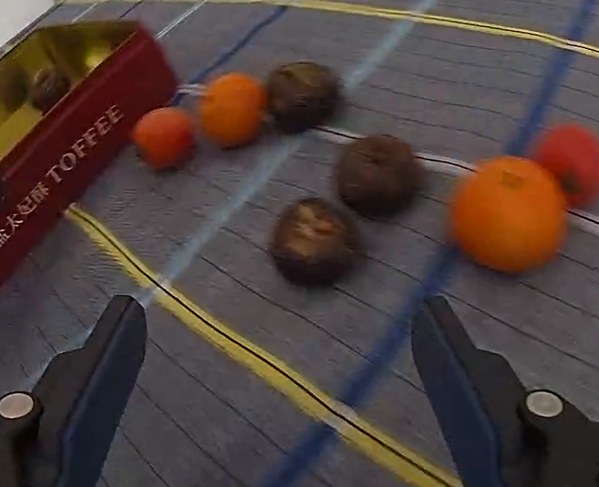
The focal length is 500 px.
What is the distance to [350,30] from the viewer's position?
0.293 metres

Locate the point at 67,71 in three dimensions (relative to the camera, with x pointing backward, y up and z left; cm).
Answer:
(-39.0, 14.7, 20.5)

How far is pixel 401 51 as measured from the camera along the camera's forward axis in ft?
0.865

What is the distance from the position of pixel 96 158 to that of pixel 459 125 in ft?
0.663

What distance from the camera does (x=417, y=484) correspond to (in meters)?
0.134

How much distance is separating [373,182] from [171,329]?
98 mm

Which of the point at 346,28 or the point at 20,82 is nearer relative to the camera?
the point at 346,28

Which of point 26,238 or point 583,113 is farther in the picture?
point 26,238

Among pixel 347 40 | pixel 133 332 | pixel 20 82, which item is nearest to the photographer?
pixel 133 332

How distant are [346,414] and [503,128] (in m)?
0.138

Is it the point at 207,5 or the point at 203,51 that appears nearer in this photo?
the point at 203,51

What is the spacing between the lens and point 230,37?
0.335 metres

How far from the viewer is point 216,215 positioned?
227 mm

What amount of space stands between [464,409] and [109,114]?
260 millimetres

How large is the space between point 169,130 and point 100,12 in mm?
340

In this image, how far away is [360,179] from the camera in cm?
19.1

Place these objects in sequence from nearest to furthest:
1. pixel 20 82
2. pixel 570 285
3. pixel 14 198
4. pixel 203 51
pixel 570 285 < pixel 14 198 < pixel 203 51 < pixel 20 82

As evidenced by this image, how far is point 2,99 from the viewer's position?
365 millimetres

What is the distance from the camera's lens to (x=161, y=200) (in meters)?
0.245

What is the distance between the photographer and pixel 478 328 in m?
0.159

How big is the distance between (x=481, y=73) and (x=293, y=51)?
4.77 inches

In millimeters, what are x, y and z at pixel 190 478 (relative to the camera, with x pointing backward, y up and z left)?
(-154, -80, 35)

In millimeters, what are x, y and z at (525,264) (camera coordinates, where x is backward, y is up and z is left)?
(-154, -9, -74)
